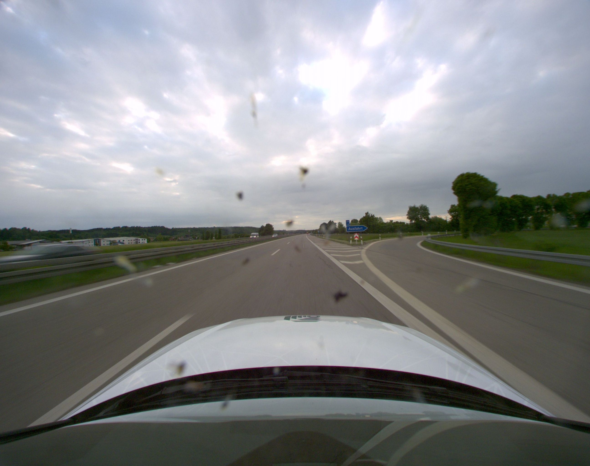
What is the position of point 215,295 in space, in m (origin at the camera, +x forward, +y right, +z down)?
(5.46, -2.06, 1.57)

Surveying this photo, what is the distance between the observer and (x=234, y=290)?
19.5ft

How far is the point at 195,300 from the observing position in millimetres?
5112

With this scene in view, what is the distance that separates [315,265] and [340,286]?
418 centimetres

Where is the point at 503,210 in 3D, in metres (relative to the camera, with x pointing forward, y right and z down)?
(50.82, 47.15, -4.78)

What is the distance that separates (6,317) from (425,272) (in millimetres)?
10879

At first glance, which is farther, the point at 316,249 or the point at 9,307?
the point at 316,249

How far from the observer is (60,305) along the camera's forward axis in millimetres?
4928

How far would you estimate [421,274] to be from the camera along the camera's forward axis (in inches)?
300

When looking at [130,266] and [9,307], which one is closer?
[9,307]

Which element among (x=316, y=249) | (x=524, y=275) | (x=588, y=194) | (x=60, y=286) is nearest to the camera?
(x=60, y=286)

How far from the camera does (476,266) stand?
30.9 ft

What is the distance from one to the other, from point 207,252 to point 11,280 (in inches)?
469

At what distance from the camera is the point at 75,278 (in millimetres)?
7347

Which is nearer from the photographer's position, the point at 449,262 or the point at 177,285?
the point at 177,285

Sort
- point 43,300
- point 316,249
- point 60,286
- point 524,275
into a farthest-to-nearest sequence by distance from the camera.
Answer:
1. point 316,249
2. point 524,275
3. point 60,286
4. point 43,300

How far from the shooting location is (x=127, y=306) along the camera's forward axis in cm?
478

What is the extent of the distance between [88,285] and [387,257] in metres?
13.3

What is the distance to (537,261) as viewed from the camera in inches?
330

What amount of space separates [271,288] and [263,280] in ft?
3.79

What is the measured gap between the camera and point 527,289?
5584 millimetres

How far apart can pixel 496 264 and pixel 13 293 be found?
54.6 ft

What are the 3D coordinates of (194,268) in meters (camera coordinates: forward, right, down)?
(10.17, -4.82, 1.67)
